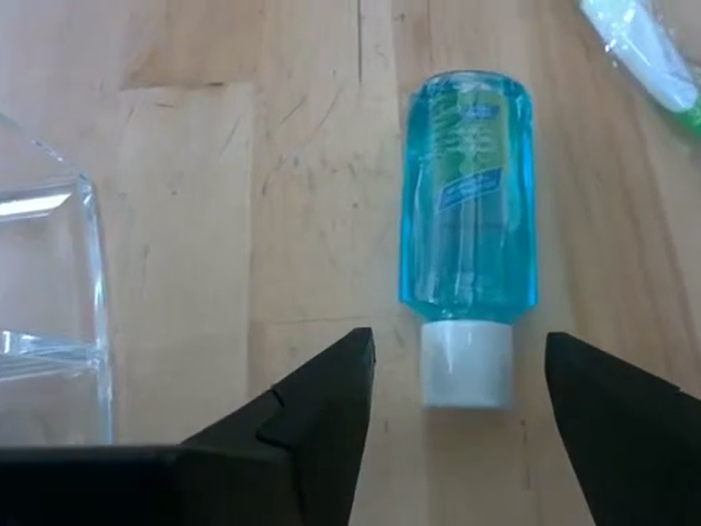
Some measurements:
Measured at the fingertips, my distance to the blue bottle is 3.6 cm.
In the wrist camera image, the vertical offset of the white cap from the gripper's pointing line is 0.5 cm down.
